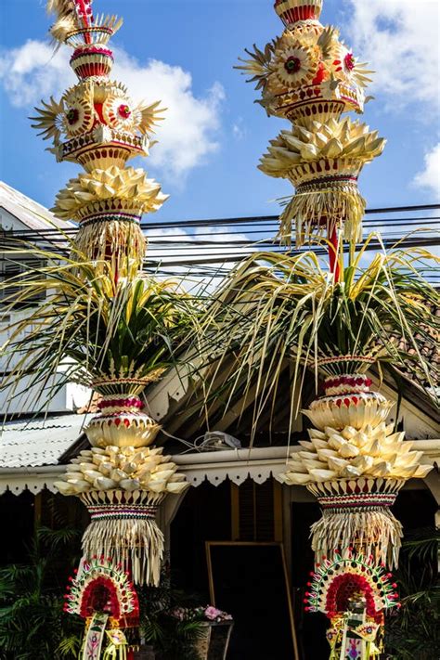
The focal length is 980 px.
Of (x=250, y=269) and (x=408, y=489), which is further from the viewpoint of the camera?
(x=408, y=489)

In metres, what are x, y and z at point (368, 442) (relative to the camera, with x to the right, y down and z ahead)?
(1.13, 0.86, 7.50)

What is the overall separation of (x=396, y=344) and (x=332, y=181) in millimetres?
1549

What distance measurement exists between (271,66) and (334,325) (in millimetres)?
2828

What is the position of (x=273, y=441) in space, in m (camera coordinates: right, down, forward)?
(0.51, 1.07, 9.40)

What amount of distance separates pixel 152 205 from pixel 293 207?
1747 mm

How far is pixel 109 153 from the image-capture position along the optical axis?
9812 mm

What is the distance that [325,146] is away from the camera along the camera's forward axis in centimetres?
852

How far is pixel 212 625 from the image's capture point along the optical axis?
8.82 metres

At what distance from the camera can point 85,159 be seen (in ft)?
32.6

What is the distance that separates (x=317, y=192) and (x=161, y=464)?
108 inches

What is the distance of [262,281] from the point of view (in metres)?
8.11

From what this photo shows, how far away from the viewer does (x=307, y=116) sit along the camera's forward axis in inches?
352

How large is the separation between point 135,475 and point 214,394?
3.30ft

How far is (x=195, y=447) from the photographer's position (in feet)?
28.6

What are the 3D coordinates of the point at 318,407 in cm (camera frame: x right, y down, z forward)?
(78, 62, 776)

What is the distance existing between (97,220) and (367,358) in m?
3.24

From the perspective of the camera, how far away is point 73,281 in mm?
8859

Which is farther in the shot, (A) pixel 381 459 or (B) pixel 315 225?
(B) pixel 315 225

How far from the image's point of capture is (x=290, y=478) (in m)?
7.71

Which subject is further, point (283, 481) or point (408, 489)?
point (408, 489)
